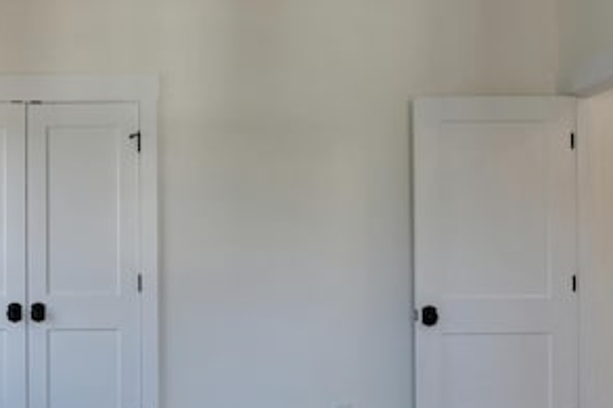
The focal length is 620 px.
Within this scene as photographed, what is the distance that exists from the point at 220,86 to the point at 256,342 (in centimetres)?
135

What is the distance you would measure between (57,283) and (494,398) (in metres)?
2.31

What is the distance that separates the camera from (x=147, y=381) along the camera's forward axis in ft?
10.2

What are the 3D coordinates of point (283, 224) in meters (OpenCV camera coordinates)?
(-0.14, 0.11, 3.29)

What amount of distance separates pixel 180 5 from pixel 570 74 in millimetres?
2010

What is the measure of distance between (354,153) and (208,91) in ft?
2.73

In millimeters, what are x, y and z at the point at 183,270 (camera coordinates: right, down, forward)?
(-653, 352, 3193)

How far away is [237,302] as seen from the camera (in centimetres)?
323

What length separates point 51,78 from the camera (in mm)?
3097

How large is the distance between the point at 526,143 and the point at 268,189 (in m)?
1.31

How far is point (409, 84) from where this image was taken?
3.47 meters

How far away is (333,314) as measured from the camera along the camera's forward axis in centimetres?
331

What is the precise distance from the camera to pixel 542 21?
11.9 feet

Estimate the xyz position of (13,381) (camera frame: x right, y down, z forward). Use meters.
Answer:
(-1.52, 0.92, 2.98)

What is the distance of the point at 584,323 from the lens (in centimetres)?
345

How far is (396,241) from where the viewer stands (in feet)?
11.1

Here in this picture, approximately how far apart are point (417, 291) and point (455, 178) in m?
0.60

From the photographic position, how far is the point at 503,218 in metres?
3.41
